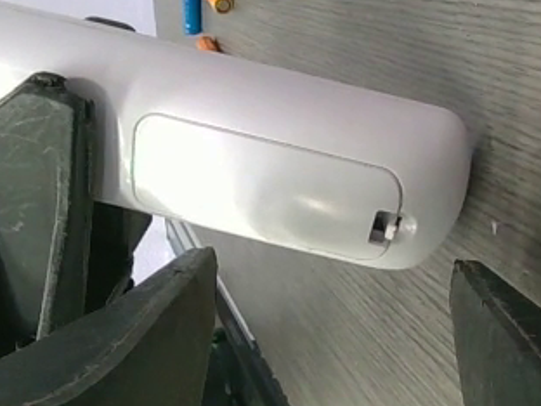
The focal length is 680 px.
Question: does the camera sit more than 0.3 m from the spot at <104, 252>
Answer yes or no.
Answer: No

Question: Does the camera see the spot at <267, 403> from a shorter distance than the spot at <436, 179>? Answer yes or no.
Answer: No

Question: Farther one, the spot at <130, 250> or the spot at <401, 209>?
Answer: The spot at <130, 250>

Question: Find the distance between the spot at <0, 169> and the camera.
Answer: 0.155 m

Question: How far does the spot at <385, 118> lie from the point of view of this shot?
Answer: 0.144 m

